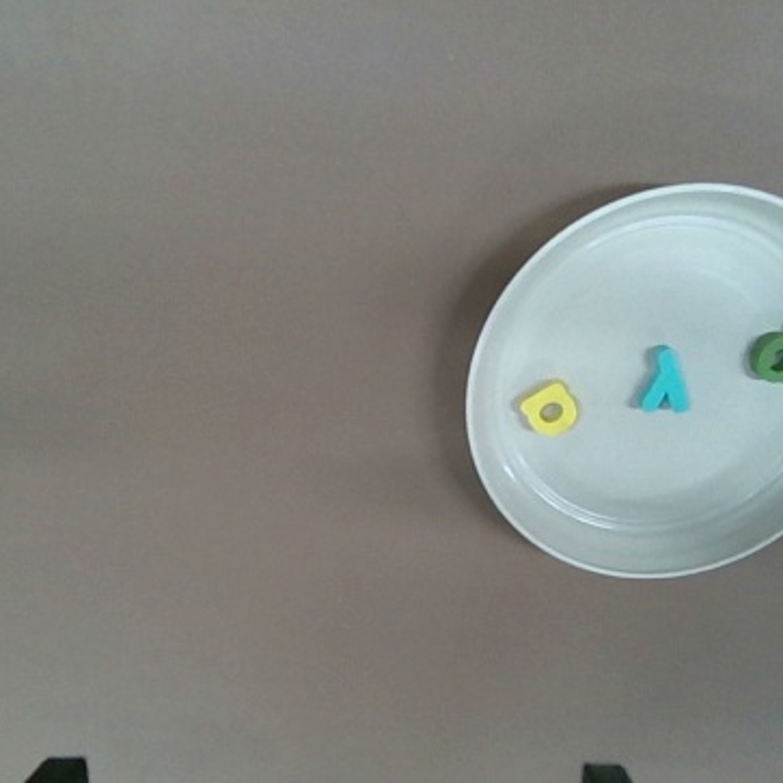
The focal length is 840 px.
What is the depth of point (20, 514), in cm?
45.1
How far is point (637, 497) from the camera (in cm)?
44.3
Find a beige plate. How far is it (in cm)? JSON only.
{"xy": [566, 507], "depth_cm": 44.0}
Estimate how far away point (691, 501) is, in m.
0.443
